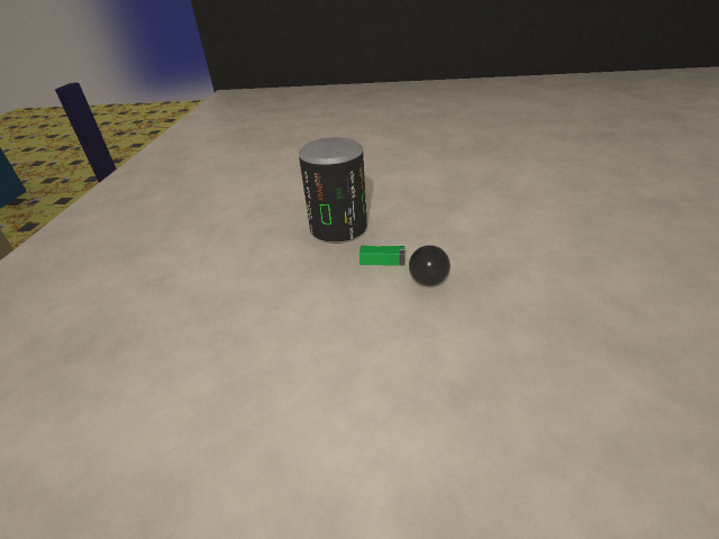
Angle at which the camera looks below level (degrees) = 37
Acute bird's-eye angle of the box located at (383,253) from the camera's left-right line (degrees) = 6
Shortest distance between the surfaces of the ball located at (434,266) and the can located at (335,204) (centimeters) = 9.5
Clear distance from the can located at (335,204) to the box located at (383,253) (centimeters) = 3.3
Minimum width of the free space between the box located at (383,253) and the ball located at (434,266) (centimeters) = 1.7
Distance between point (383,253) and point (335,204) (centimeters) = 8.0
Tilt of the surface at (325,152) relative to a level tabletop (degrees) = 0
